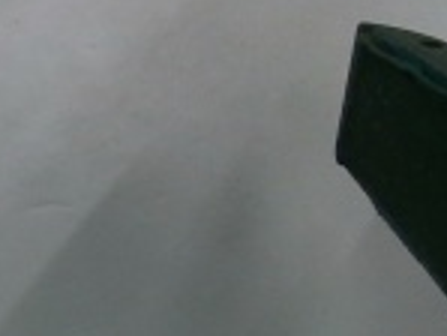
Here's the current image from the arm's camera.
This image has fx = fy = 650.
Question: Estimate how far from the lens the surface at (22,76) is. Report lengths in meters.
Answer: 0.14 meters

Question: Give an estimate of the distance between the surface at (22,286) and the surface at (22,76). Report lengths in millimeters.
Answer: 45 millimeters

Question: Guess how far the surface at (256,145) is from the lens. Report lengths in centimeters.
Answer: 13 centimeters

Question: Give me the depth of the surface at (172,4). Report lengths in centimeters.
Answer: 14 centimeters

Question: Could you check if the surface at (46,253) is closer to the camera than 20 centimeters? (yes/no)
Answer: yes

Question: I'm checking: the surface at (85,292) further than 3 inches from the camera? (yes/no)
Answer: yes

